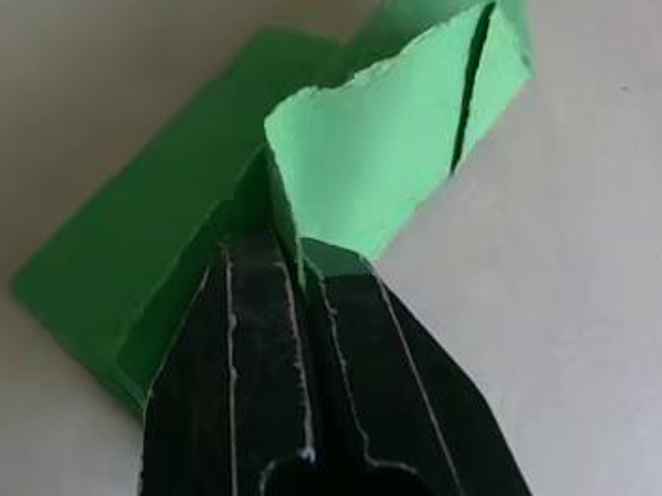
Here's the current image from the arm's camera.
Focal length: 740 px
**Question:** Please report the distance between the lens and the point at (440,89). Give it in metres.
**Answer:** 0.137 metres or so.

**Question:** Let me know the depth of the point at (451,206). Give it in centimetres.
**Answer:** Somewhere near 15.9 centimetres.

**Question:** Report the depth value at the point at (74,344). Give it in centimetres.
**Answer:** Maybe 9.5 centimetres.

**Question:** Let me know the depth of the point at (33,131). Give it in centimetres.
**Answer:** Roughly 9.9 centimetres.

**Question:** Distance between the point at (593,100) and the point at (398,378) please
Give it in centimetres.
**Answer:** Just about 17.4 centimetres.

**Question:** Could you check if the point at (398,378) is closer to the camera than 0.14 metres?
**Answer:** yes

